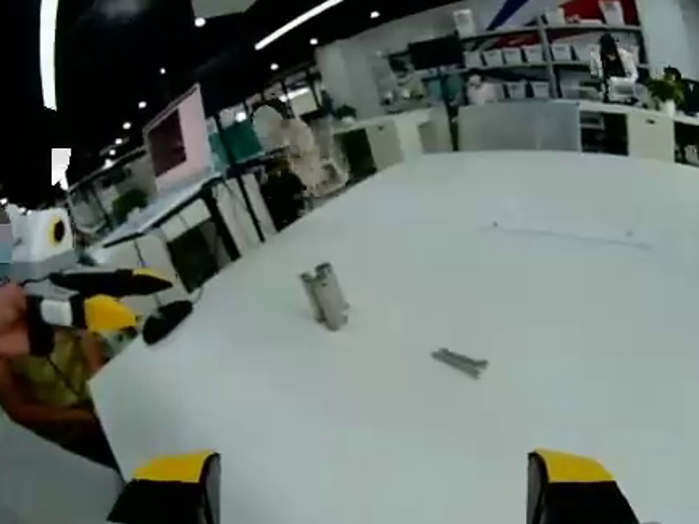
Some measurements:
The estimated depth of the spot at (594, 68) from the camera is 315.5 cm.
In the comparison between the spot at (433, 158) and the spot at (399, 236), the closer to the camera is the spot at (399, 236).
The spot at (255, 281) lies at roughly 58.4 cm from the camera.
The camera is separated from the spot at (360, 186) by 98.6 cm.
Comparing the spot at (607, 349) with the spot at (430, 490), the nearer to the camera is the spot at (430, 490).
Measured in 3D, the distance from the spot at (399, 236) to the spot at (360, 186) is 44.7 cm.
